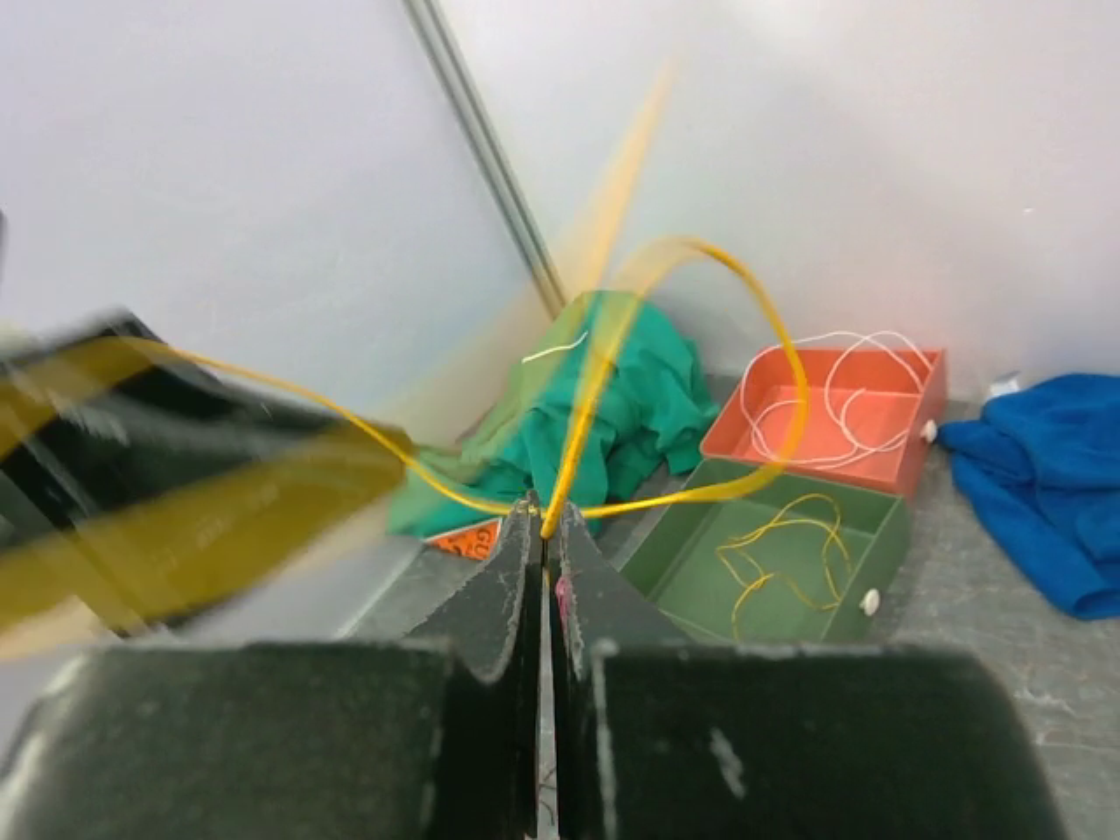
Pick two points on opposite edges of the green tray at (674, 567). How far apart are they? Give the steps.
True span: about 23.8 cm
Edge pixels: (627, 560), (903, 557)
Span in pixels = sqrt((903 - 627)^2 + (560 - 557)^2) = 276 px
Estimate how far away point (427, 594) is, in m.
0.809
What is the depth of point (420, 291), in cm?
89.3
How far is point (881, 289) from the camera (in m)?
0.707
